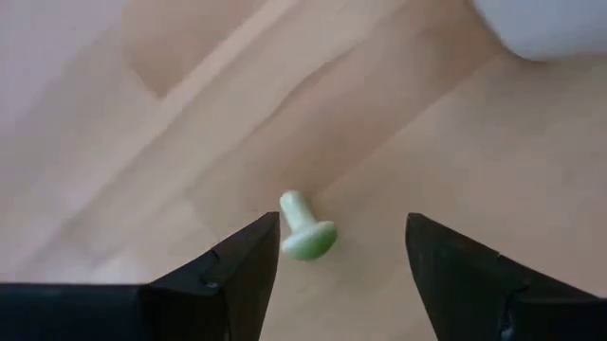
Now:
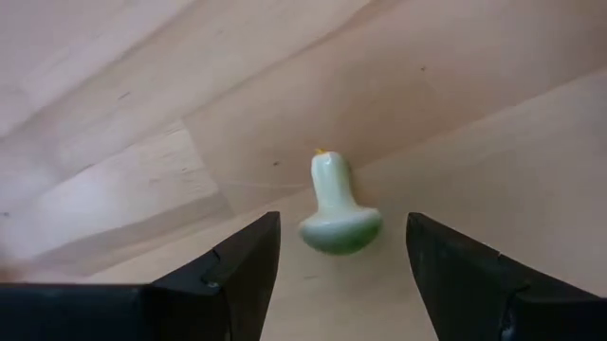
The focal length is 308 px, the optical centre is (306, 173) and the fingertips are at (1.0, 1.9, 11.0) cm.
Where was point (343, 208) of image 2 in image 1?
[306, 226]
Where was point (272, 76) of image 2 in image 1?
[240, 150]
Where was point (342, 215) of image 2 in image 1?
[306, 230]
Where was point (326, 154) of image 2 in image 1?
[288, 193]
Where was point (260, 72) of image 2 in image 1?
[231, 150]
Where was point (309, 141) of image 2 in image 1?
[276, 187]
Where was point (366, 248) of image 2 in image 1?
[328, 252]
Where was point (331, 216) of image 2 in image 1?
[299, 233]
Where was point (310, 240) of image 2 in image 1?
[288, 253]
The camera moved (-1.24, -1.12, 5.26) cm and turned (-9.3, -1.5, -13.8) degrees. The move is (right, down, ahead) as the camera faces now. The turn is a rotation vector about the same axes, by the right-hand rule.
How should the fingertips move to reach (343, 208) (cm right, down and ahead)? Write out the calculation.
In image 1: (306, 226)
Lens distortion: small
With the camera's turn undone = (306, 226) rotated by (9.3, 1.5, 13.8) degrees = (307, 175)
Parallax in x = 307 - 343 = -36 px
Pixels from centre = 307 - 306 = 1 px
Depth = (focal length · move right - pixels from centre · move ahead) / parallax = (308 · (-1.24) - 1 · 5.26) / (-36) = (-381.92 - 5.26) / (-36) = -387.18 / (-36) = 10.8 cm
Right of the camera = (x - centre x) · depth / focal length = (343 - 306) · 10.8 / 308 = 1.3 cm
Down from the camera = (y - centre y) · depth / focal length = (208 - 173) · 10.8 / 308 = 1.2 cm
From the fingertips = (right, down, depth) - fingertips = (1.3, 1.2, 10.8) - (1.0, 1.9, 11.0) = (0.3, -0.7, -0.2) cm
Would the fingertips close on that exact spot? yes
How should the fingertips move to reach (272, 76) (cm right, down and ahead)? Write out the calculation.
In image 1: (240, 150)
Lens distortion: small
With the camera's turn undone = (240, 150) rotated by (9.3, 1.5, 13.8) degrees = (260, 85)
Parallax in x = 260 - 272 = -12 px
Pixels from centre = 260 - 306 = -46 px
Depth = (focal length · move right - pixels from centre · move ahead) / parallax = (308 · (-1.24) - (-46) · 5.26) / (-12) = (-381.92 - (-241.96)) / (-12) = -139.96 / (-12) = 11.7 cm
Right of the camera = (x - centre x) · depth / focal length = (272 - 306) · 11.7 / 308 = -1.3 cm
Down from the camera = (y - centre y) · depth / focal length = (76 - 173) · 11.7 / 308 = -3.7 cm
From the fingertips = (right, down, depth) - fingertips = (-1.3, -3.7, 11.7) - (1.0, 1.9, 11.0) = (-2.3, -5.6, 0.7) cm
Would the fingertips close on that exact spot? no
